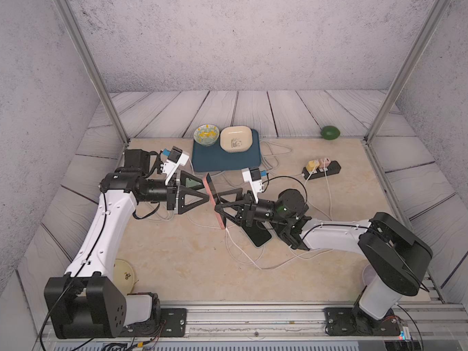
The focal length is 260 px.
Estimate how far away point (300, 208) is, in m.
0.624
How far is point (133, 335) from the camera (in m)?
0.724
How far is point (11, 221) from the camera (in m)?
0.629
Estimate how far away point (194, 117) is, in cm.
118.3
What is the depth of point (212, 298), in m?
0.793
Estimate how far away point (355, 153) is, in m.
1.192
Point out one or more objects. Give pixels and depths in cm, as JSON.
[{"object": "pink phone charging cable", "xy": [300, 258], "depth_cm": 86.5}, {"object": "middle black phone", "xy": [256, 231], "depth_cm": 90.6}, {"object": "white charging cable", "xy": [257, 254], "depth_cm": 87.9}, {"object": "yellow charger plug", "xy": [311, 166], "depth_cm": 105.2}, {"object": "patterned small bowl", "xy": [205, 135], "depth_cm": 121.0}, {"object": "green avocado", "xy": [328, 132], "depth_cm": 121.0}]
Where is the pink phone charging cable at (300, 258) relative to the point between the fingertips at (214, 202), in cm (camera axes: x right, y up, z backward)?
27.4, -22.0, -17.8
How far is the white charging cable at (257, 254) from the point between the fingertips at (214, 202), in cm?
31.4
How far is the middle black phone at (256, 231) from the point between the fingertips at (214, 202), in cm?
29.1
